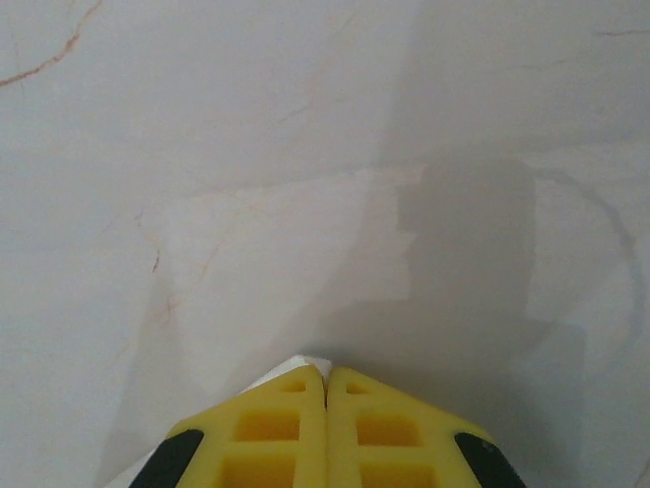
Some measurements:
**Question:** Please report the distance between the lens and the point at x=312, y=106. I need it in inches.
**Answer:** 3.5 in

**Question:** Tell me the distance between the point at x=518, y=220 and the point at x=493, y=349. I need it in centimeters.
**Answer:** 2.7 cm

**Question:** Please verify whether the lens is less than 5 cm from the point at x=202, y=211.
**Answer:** no

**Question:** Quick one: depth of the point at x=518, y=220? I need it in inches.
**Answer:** 3.1 in

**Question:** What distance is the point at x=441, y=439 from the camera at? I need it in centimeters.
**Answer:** 6.2 cm

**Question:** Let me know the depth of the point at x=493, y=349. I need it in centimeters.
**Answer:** 8.1 cm

